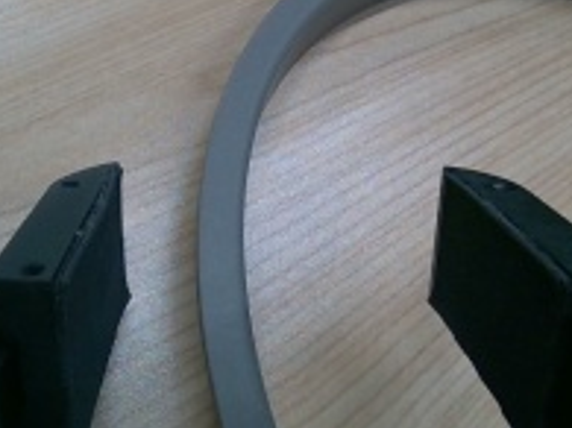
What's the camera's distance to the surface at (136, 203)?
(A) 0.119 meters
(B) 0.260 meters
A
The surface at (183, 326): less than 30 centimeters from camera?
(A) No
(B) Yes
B
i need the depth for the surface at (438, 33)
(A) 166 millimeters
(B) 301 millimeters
A
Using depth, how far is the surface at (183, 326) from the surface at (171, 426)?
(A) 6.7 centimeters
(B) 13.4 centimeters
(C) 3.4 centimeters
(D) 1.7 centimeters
D
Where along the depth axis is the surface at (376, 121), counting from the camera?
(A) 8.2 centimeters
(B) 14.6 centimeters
B
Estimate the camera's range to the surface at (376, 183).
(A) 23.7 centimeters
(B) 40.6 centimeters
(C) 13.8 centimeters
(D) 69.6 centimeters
C
